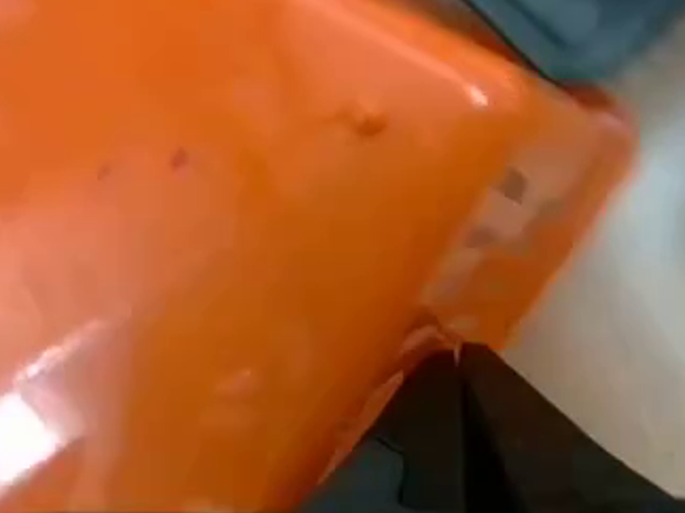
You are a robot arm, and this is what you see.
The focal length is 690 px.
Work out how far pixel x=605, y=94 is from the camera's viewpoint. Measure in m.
0.155 m.

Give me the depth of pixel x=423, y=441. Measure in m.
0.072 m.

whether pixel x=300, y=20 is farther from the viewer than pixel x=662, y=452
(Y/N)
N.

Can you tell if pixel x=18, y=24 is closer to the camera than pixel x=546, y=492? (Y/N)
N.

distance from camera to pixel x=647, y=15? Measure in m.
0.144 m.

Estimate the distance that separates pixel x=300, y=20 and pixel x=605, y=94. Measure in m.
0.077 m.

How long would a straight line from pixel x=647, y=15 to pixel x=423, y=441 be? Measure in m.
0.116 m.

